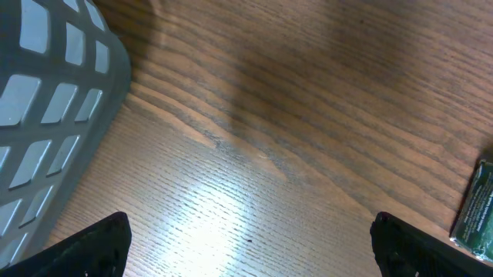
* **TCP approach distance the grey basket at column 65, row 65 (m):** 0.053
* **end effector tip to the dark green ointment box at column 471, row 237 distance (m):** 0.176
* **the grey basket side relative to gripper (left/right):** left
* **vertical aim offset for the grey basket, gripper frame (m):** up: 0.052
